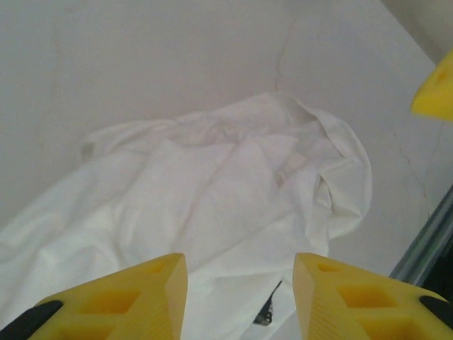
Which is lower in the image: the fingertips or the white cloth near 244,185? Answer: In the image, the fingertips appear lower than the white cloth near 244,185.
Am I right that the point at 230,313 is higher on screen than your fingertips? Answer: No.
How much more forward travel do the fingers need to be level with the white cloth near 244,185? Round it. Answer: Close to 15 cm.
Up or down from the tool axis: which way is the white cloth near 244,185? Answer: Move down.
